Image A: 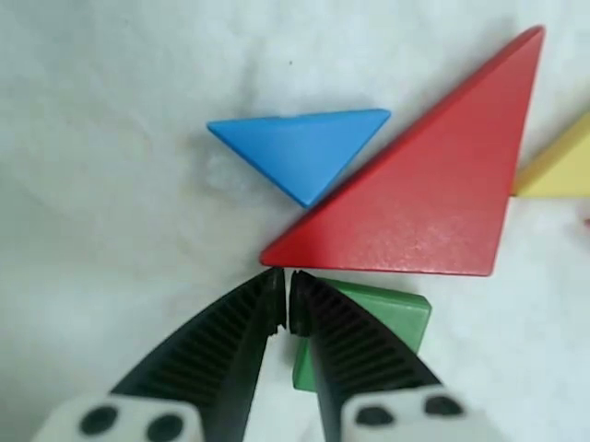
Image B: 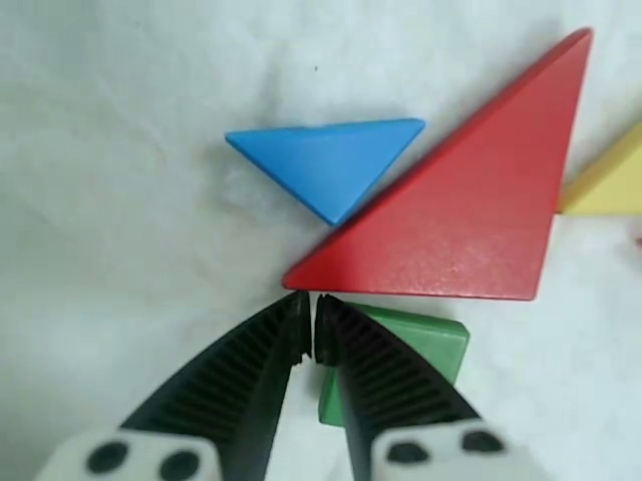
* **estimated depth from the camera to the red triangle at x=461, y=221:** 11.8 cm
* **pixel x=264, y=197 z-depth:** 12.0 cm
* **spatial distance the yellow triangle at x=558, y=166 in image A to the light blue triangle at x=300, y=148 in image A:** 7.4 cm
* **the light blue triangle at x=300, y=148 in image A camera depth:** 10.9 cm
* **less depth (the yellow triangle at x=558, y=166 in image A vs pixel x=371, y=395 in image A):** pixel x=371, y=395 in image A
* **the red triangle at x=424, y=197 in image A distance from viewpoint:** 11.8 cm
